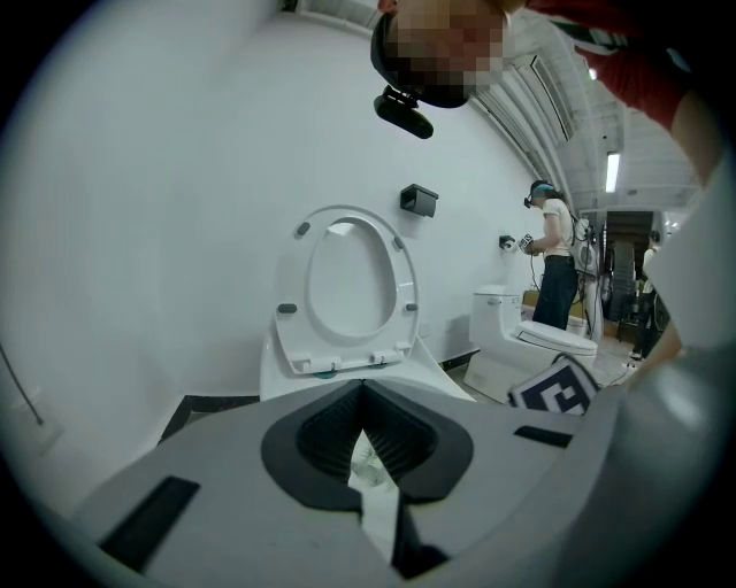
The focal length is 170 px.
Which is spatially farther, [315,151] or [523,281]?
[523,281]

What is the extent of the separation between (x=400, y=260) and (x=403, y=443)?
1.474ft

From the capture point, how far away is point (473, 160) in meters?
1.063

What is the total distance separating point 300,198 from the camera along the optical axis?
0.624 metres

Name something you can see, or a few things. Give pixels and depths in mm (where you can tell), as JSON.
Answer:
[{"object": "seat", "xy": [344, 286], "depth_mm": 426}, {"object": "person", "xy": [553, 270]}]

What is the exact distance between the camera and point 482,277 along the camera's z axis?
1199 mm

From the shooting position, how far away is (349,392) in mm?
90

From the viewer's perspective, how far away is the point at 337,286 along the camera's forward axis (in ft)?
1.368

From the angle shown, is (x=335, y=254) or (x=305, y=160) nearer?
(x=335, y=254)

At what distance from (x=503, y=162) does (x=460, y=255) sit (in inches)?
56.96

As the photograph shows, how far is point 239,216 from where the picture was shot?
21.17 inches

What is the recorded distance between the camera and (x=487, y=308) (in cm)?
83.3

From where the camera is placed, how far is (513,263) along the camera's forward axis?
1.447 meters

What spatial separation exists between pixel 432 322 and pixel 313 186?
943 mm

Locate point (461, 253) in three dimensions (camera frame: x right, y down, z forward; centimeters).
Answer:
(63.0, -27.3, 106.1)

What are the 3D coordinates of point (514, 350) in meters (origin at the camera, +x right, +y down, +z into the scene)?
(0.730, 0.283, 0.686)

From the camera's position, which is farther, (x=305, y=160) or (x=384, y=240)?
(x=305, y=160)

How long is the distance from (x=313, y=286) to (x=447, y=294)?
90.7 cm
